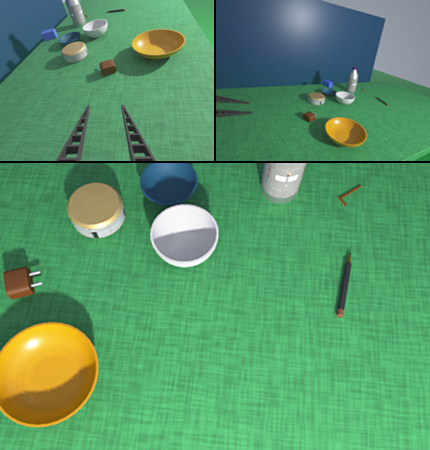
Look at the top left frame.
Is the bowl at <158, 43> more remote from the camera than the bottle at <75, 13>? -> nope
Is the charger at <107, 67> more remote from the camera than the surface at <79, 55>? -> nope
Is the can at <74, 52> more remote from the camera than the block at <49, 34>? -> nope
Is the surface at <136, 71> more remote from the camera than the surface at <13, 50>? -> nope
Is the surface at <2, 13> more remote from the camera than the surface at <197, 133>? -> yep
Is the pen at <116, 10> more remote from the camera than the surface at <30, 31>? -> nope
Find the depth of the surface at <107, 59>. -> 44.1 centimetres
